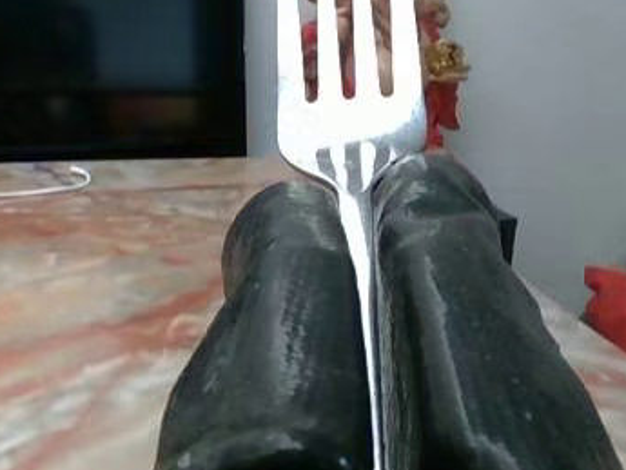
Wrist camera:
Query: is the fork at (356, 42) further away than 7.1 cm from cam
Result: Yes.
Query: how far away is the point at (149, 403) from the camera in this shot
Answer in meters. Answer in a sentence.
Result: In camera coordinates, the point at (149, 403) has a depth of 0.357 m.
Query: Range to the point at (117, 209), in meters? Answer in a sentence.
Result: The point at (117, 209) lies at roughly 0.678 m from the camera.
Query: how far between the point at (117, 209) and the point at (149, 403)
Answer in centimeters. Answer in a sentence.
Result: A straight line from the point at (117, 209) to the point at (149, 403) would be 35.3 cm long.
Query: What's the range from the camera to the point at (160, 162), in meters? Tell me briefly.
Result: The depth of the point at (160, 162) is 0.873 m.
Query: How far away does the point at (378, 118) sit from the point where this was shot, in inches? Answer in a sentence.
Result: From the viewpoint of this photo, the point at (378, 118) is 4.5 in away.
